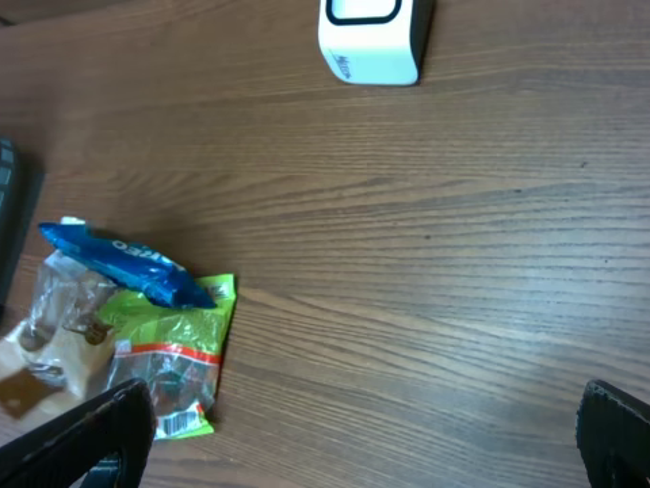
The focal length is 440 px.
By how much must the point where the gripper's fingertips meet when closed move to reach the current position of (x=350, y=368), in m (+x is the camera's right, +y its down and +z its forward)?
(0.015, 0.075, 0.293)

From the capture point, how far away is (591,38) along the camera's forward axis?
0.34 metres

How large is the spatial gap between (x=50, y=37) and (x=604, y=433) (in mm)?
889

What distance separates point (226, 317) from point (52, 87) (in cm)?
50.8

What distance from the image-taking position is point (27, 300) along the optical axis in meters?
0.62

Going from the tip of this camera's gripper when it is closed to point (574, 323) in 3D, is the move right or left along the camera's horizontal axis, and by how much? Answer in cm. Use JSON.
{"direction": "right", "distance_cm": 17.8}

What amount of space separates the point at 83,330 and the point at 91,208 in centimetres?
18.0

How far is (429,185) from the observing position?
1.263ft

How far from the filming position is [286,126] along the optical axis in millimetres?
473

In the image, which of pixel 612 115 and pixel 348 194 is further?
pixel 348 194

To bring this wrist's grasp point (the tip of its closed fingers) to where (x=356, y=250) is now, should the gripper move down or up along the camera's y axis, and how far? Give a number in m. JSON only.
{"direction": "up", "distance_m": 0.029}

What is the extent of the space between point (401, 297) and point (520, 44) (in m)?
0.25

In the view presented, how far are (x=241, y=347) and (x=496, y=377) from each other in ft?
0.80

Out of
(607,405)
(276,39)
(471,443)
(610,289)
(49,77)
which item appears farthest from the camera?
(49,77)

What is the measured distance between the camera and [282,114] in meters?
0.48

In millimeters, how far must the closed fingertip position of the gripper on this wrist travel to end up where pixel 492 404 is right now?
277

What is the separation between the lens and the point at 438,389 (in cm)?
34.8

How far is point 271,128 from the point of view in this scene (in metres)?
0.48

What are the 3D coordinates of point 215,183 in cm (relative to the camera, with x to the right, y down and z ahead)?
(-12.0, -6.7, 50.3)

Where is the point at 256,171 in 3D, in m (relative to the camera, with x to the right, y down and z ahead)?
(-0.072, -0.078, 0.480)

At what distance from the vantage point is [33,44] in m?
0.75

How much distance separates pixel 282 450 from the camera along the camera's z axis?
1.321 ft

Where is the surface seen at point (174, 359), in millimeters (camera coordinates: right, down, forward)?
(-145, 112, 439)

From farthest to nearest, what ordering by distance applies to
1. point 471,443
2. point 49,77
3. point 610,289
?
point 49,77, point 471,443, point 610,289

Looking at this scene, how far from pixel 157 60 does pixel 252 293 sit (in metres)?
0.36

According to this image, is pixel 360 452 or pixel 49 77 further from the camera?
pixel 49 77

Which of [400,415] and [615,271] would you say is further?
[400,415]
